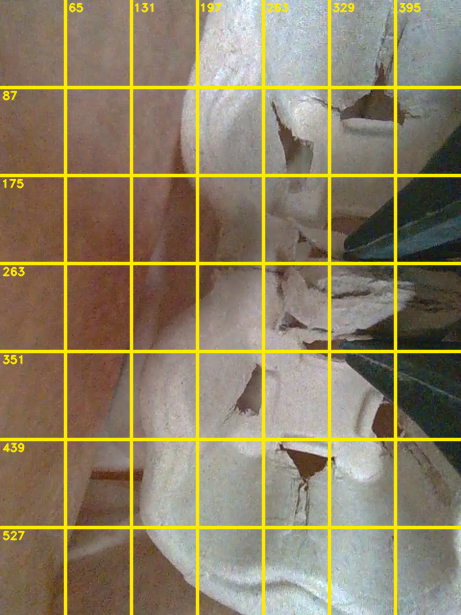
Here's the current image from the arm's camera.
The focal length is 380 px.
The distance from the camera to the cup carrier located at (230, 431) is 0.129m.
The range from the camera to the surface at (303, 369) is 0.129m.
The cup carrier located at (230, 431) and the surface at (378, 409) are 0.052m apart.
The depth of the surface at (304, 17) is 0.099m.
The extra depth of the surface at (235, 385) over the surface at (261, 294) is 0.020m.
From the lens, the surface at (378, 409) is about 0.130m away.
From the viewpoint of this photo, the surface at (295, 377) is 0.130m away.
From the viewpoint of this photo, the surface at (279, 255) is 0.094m away.
